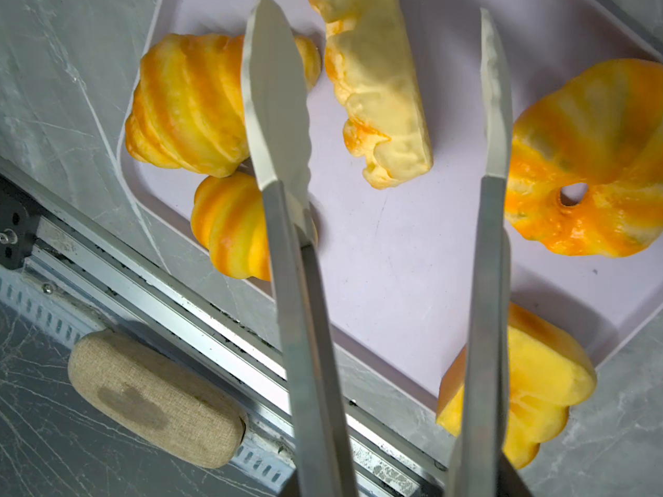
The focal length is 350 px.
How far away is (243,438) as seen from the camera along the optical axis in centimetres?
33.5

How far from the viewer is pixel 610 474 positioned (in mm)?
249

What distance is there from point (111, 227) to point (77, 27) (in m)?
0.141

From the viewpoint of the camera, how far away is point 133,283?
357mm

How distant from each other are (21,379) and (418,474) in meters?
0.420

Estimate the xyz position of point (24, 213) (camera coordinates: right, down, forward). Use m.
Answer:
(-0.252, -0.027, 0.358)

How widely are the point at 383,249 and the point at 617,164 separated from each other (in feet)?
0.507

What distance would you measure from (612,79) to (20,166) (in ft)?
1.467

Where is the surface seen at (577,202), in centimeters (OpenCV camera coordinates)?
(16.3, -2.9, 20.7)

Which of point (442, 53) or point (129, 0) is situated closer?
point (442, 53)

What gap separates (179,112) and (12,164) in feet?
0.721

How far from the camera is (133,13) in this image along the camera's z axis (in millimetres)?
284

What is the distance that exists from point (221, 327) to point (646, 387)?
0.351 m

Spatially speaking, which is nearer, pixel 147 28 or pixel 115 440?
pixel 147 28

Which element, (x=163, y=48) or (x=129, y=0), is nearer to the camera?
(x=163, y=48)

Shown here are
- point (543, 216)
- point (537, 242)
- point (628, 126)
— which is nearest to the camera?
point (628, 126)

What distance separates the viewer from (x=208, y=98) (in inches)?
9.03

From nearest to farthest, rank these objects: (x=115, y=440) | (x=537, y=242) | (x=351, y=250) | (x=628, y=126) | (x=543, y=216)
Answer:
1. (x=628, y=126)
2. (x=543, y=216)
3. (x=537, y=242)
4. (x=351, y=250)
5. (x=115, y=440)

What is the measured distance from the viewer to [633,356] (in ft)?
0.723

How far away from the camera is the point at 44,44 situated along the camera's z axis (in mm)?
316

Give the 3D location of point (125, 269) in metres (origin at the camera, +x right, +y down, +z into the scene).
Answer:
(-0.180, 0.019, 0.362)

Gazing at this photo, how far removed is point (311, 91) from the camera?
0.250 metres

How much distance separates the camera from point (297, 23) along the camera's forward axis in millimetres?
241
